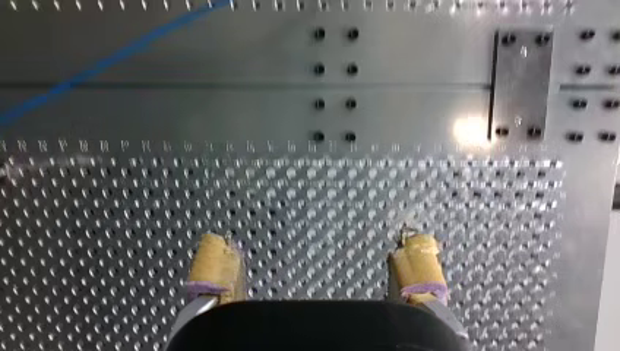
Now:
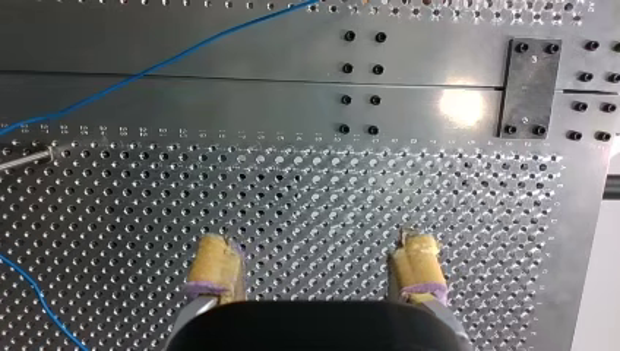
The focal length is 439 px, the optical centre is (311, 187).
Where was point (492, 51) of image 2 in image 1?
[476, 47]
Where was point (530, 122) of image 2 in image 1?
[523, 123]
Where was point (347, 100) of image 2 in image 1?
[320, 104]
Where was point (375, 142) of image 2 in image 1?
[353, 151]
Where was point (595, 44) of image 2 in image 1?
[591, 32]
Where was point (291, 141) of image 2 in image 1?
[262, 151]
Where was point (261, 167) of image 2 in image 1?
[230, 181]
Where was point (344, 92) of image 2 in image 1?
[316, 96]
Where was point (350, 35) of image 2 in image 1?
[319, 33]
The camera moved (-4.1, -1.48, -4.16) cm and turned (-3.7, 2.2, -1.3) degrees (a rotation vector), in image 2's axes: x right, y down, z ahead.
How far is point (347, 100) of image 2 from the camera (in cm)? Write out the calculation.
In image 1: (320, 104)
Lens distortion: small
With the camera's turn undone = (320, 104) rotated by (3.7, -2.2, 1.3) degrees = (305, 74)
Shift in x = 305 - 347 = -42 px
Pixels from centre = 305 - 311 = -6 px
Depth = (focal length × move right - pixels from centre × move ahead) / shift = (439 × (-4.1) - (-6) × (-4.16)) / (-42) = (-1799.9 - 24.96) / (-42) = -1824.86 / (-42) = 43.4 cm
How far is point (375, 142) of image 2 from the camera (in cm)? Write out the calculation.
In image 1: (353, 151)
Lens distortion: small
With the camera's turn undone = (353, 151) rotated by (3.7, -2.2, 1.3) degrees = (337, 123)
Shift in x = 337 - 375 = -38 px
Pixels from centre = 337 - 311 = 26 px
Depth = (focal length × move right - pixels from centre × move ahead) / shift = (439 × (-4.1) - 26 × (-4.16)) / (-38) = (-1799.9 - (-108.16)) / (-38) = -1691.74 / (-38) = 44.5 cm
